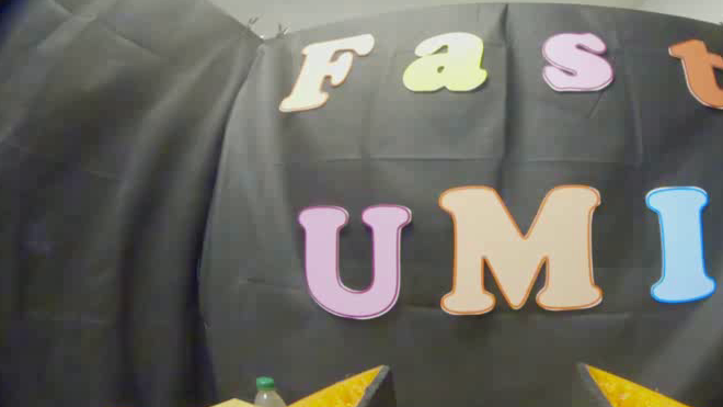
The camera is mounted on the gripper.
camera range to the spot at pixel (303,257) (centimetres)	86.6
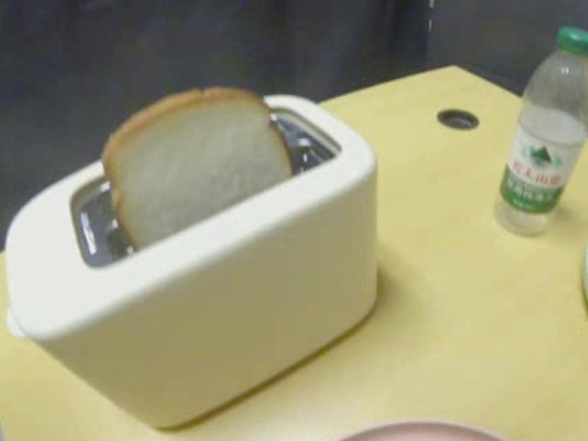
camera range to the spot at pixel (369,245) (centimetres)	27.9
